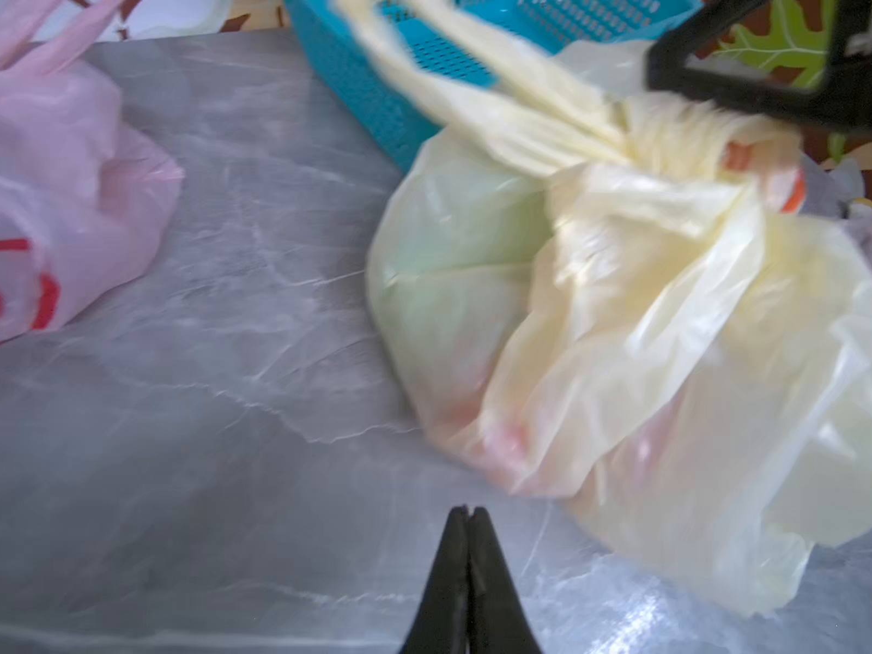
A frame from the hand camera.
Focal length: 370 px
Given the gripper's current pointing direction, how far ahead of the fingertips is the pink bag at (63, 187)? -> about 117 mm
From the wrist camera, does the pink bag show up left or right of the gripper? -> left
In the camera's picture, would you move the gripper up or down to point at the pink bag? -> up
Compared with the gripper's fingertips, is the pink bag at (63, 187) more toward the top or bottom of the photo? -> top
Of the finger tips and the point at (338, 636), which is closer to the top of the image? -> the finger tips
